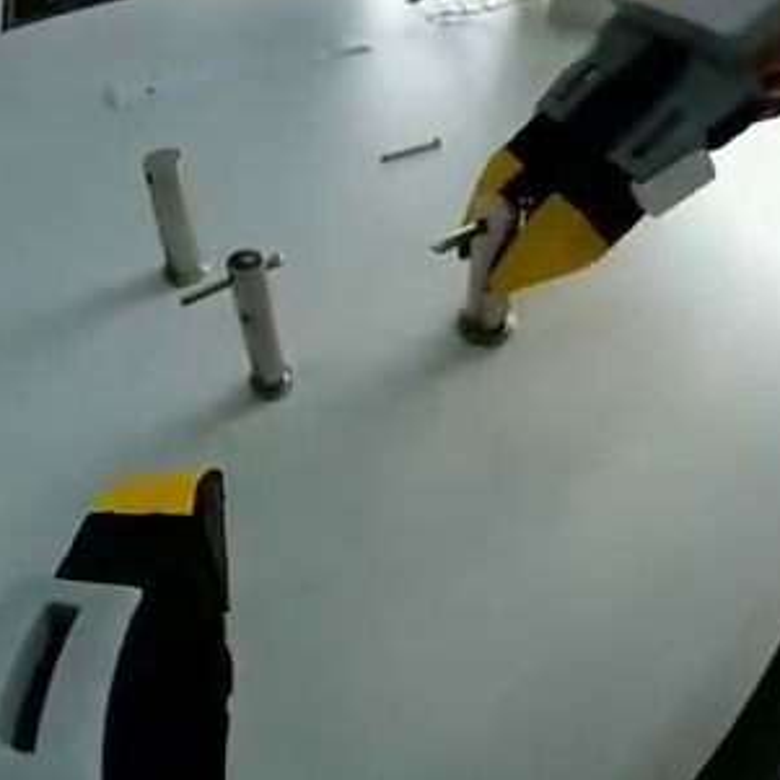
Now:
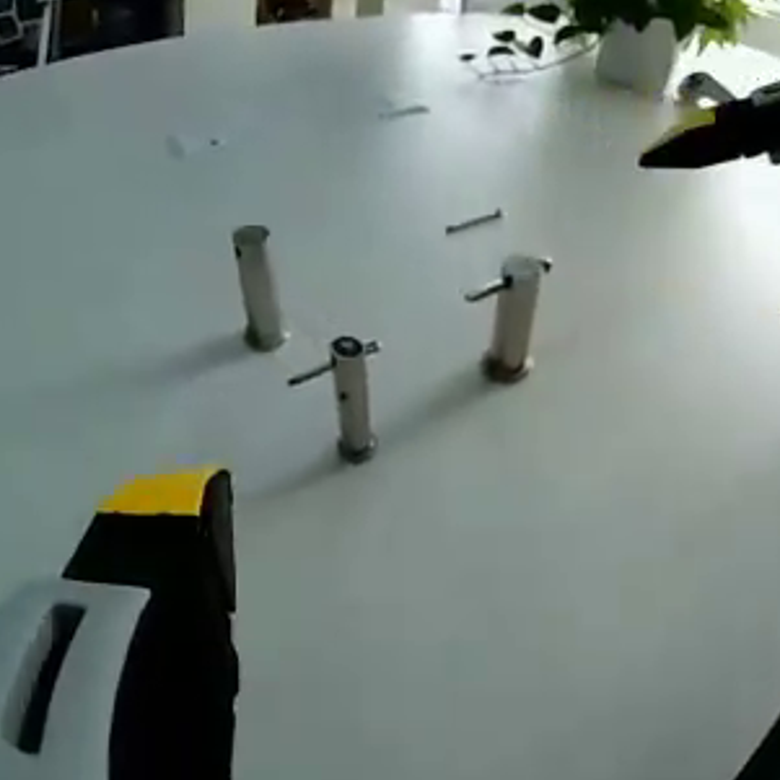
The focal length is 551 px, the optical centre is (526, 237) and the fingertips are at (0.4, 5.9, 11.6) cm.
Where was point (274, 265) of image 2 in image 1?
[186, 191]
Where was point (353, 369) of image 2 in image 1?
[254, 285]
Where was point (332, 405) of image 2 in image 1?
[238, 331]
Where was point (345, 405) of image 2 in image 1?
[251, 330]
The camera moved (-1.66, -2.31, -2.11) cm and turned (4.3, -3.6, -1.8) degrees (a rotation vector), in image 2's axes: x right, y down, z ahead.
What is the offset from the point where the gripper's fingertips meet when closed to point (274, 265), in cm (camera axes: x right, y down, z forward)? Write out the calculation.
In image 1: (186, 191)
Lens distortion: too large to triangulate
Estimated depth ≈ 25.6 cm
Right of the camera ≈ -12.7 cm
Down from the camera ≈ 1.4 cm
Offset = (right, down, depth) − fingertips = (-12.7, 1.4, 25.6) − (0.4, 5.9, 11.6) = (-13.1, -4.5, 14.0) cm
Between the fingers? no
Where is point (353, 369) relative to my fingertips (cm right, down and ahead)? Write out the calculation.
In image 1: (254, 285)
Lens distortion: too large to triangulate
Estimated depth ≈ 19.3 cm
Right of the camera ≈ -6.4 cm
Down from the camera ≈ 4.9 cm
Offset = (right, down, depth) − fingertips = (-6.4, 4.9, 19.3) − (0.4, 5.9, 11.6) = (-6.8, -1.0, 7.7) cm
Between the fingers? no
